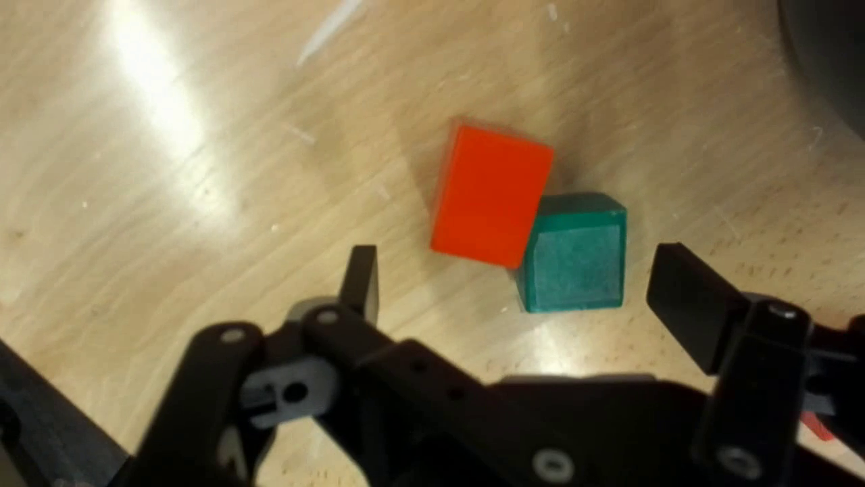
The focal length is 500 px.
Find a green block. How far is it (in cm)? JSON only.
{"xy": [572, 269], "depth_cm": 15.7}
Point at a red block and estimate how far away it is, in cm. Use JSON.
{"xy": [497, 168], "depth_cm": 13.3}
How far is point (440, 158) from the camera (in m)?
0.170
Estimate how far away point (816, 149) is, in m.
0.169
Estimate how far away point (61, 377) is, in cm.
19.9
